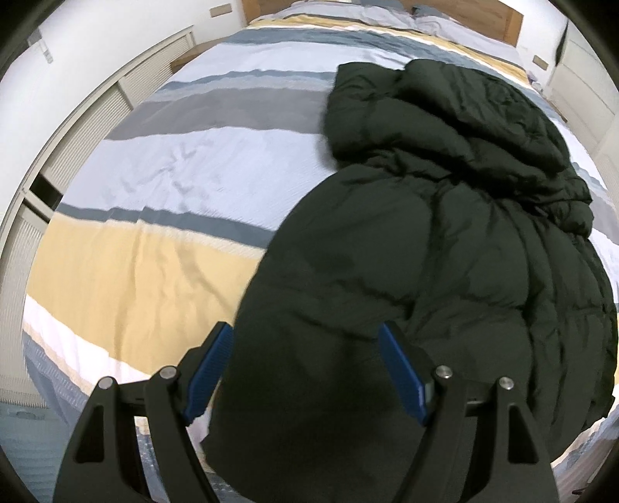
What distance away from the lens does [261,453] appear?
12.2cm

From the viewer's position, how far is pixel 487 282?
14.7 centimetres

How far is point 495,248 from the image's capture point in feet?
0.520

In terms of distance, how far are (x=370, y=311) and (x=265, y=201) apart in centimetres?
17.1

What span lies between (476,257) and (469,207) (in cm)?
5.5

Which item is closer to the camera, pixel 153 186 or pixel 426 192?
pixel 426 192

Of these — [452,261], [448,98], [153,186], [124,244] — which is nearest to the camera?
[452,261]

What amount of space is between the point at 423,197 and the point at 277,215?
151mm

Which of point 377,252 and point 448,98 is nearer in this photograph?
point 377,252

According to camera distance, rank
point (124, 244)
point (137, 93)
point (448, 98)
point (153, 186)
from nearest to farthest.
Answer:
point (448, 98)
point (124, 244)
point (153, 186)
point (137, 93)

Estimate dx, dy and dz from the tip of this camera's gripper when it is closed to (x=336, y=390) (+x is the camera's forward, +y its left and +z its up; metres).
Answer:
(0.007, -0.020, -0.050)

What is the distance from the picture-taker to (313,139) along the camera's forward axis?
30.4 cm

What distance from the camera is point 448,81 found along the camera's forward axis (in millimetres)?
215

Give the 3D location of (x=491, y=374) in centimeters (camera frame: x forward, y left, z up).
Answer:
(11.7, -13.4, -8.2)

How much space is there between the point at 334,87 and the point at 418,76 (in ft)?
0.452

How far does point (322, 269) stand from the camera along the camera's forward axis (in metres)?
0.181

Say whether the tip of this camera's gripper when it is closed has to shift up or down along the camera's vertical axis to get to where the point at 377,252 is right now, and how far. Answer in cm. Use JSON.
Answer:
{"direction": "up", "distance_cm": 4.1}

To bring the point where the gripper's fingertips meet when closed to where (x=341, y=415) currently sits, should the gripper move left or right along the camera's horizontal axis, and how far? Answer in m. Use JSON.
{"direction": "right", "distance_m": 0.022}

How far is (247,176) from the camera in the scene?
27.9 cm

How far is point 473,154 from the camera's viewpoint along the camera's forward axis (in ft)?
0.641

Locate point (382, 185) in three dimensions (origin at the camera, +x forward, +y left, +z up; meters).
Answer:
(0.205, -0.070, 0.070)

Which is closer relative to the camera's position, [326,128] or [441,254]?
[441,254]

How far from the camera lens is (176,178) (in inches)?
11.38

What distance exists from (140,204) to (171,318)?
0.185 meters

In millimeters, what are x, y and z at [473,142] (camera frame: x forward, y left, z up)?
(197, -191, 135)

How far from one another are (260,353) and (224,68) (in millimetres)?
684

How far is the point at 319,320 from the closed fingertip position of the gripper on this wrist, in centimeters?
3.4
